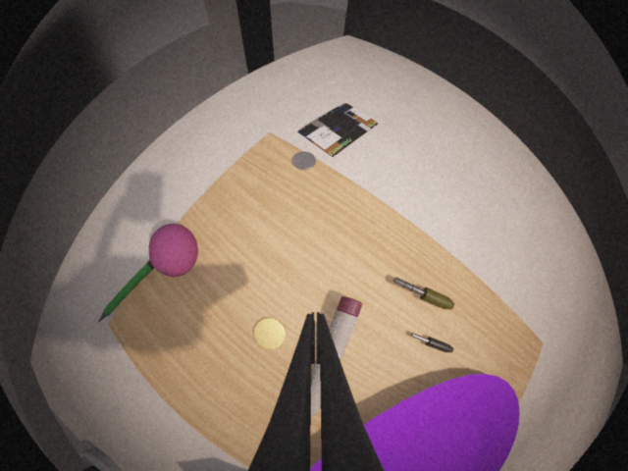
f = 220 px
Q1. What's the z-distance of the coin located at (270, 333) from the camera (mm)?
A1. 150 mm

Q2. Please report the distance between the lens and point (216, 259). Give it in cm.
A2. 16.8 cm

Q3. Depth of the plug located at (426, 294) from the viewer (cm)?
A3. 15.4 cm

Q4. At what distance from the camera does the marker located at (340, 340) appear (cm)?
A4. 13.6 cm

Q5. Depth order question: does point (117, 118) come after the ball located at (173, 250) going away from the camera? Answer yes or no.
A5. Yes

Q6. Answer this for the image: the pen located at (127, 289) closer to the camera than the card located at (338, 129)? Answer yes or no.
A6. Yes

